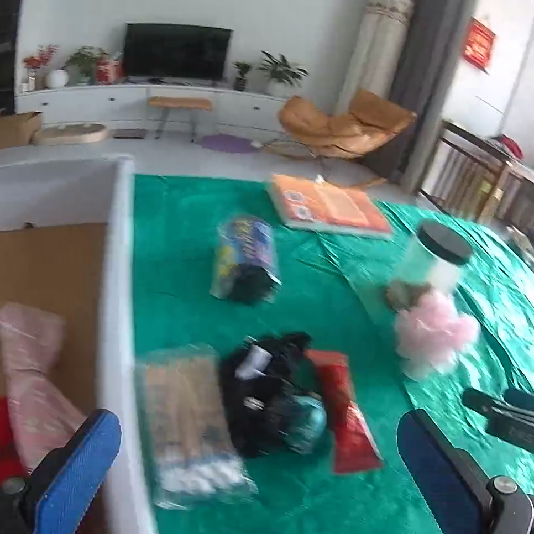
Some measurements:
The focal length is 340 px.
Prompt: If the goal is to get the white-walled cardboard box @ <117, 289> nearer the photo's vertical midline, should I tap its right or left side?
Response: left

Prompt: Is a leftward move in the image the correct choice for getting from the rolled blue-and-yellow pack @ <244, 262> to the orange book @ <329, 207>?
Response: no

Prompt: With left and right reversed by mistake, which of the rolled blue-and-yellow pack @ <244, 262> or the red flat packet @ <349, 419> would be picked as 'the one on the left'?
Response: the red flat packet

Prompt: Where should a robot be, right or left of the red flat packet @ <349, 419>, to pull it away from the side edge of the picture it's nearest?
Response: left

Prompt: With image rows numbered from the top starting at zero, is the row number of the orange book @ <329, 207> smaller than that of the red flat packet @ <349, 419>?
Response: yes

